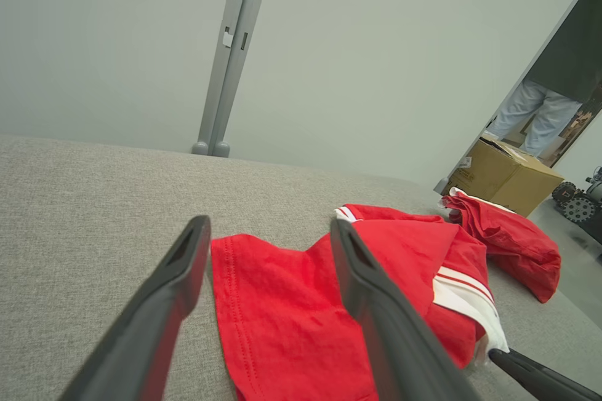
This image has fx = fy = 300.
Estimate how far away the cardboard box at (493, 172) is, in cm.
107.9
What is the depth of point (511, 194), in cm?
103.4
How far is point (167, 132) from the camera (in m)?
0.63
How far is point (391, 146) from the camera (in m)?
0.95
